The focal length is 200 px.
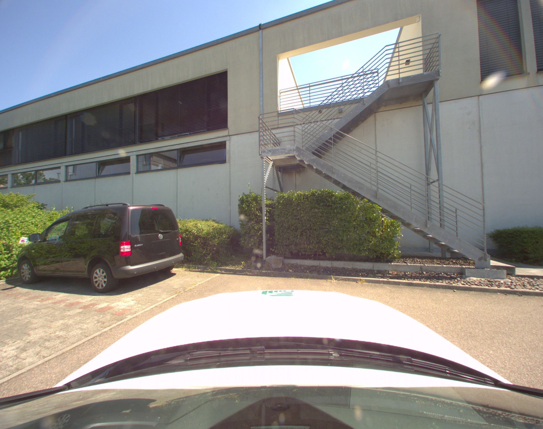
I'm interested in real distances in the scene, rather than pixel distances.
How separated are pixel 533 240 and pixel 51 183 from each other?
21975mm

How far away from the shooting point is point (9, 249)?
5706 mm

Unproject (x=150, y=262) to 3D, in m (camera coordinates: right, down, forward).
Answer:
(-2.75, 1.07, 4.49)

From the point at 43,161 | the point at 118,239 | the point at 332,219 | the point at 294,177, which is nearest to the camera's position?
the point at 118,239

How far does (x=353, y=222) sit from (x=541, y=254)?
180 inches

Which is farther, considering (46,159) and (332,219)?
(46,159)

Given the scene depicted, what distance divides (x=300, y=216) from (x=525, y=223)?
656 cm

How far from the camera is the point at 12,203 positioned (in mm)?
9716

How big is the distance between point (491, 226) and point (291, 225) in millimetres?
6055

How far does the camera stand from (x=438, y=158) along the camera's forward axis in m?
5.66

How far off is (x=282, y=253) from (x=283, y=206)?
51.9 inches

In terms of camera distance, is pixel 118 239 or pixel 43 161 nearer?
pixel 118 239

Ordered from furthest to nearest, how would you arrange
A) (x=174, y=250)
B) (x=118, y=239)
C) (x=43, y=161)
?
1. (x=43, y=161)
2. (x=174, y=250)
3. (x=118, y=239)

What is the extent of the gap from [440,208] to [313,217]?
138 inches

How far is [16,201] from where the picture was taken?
10.0 m

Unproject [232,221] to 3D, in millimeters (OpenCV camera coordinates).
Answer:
(-1822, 346, 8720)

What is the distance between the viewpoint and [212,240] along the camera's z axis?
6.17 metres

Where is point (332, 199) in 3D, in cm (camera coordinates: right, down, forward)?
(146, -35, 522)

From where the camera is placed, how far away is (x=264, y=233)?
19.6ft

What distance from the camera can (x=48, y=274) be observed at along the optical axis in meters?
5.03

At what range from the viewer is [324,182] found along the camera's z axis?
7627mm

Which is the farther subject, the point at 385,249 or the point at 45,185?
the point at 45,185

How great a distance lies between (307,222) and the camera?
5.45 metres
